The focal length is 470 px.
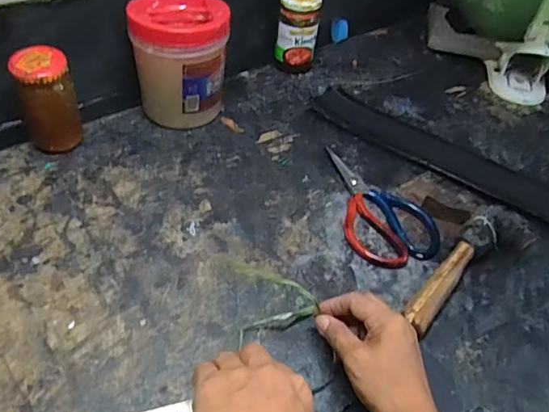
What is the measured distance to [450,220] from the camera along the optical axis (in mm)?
544

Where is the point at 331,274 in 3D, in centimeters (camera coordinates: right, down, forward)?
(5.9, 7.1, 49.2)

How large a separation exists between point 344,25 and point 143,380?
66.5 cm

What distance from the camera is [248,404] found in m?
0.276

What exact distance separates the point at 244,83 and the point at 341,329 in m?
0.448

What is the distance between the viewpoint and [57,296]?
0.437 metres

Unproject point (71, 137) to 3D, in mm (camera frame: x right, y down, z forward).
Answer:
(-245, -82, 559)

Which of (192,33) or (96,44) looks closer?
(192,33)

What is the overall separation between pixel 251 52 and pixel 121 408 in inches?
21.93

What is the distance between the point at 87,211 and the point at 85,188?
37mm

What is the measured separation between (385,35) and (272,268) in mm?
574

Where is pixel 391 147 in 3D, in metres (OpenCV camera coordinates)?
(0.157, -0.079, 0.645)

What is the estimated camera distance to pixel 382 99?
73.0cm

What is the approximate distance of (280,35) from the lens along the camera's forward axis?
2.341 feet

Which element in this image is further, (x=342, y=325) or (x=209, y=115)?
(x=209, y=115)

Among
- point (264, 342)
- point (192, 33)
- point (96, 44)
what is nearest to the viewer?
point (264, 342)

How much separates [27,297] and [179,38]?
1.059 ft

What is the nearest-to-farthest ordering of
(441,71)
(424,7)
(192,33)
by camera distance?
(192,33)
(441,71)
(424,7)

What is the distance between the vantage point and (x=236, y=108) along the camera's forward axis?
2.225 ft

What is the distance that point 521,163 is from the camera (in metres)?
0.658

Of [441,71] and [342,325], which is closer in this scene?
[342,325]

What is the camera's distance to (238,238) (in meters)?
0.510

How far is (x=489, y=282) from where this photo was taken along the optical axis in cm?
50.9
